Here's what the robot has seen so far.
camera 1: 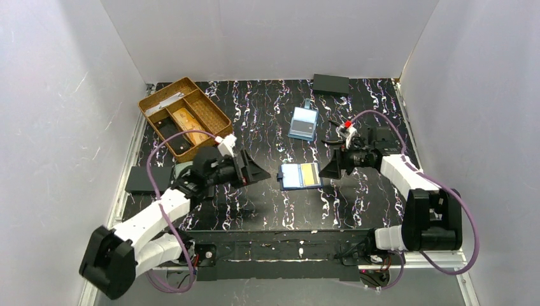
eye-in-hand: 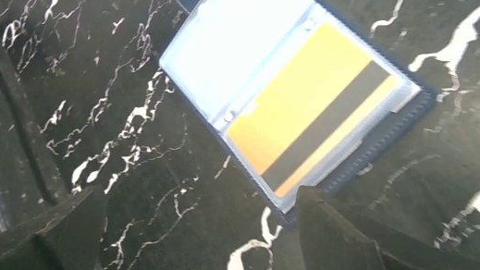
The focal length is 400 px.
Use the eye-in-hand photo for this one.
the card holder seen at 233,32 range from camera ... 24.7 cm
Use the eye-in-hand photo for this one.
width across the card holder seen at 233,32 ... 9.4 cm
